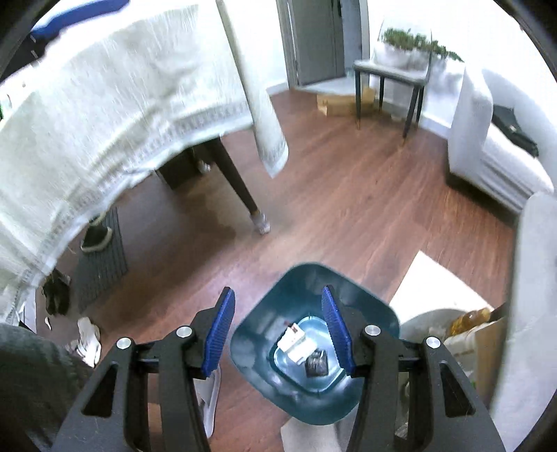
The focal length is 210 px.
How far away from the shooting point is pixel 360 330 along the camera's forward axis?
0.079 meters

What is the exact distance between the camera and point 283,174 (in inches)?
37.48

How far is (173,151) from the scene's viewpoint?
1.115ft

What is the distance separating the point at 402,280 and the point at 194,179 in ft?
3.434

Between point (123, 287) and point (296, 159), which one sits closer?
point (123, 287)

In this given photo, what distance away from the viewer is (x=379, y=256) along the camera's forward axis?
2.127ft

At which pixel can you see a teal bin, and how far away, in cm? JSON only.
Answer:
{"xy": [257, 333], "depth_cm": 39.3}

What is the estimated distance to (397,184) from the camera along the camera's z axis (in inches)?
32.61

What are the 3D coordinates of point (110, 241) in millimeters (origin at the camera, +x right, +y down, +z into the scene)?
(-885, 39, 872)

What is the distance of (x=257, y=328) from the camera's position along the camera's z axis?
378 millimetres

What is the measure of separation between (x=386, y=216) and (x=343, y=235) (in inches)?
7.95

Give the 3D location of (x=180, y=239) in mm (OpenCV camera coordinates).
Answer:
(-396, 21, 809)

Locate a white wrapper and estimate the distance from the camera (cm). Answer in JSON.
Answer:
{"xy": [296, 342], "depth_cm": 50.8}

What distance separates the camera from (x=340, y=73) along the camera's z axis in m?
2.007

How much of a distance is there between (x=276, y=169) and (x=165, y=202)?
0.753m

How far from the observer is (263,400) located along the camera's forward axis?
441mm

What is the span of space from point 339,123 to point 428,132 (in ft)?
2.175

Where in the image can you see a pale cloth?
(104, 104)

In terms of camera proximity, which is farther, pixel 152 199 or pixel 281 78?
pixel 281 78

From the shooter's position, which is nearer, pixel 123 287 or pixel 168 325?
pixel 168 325
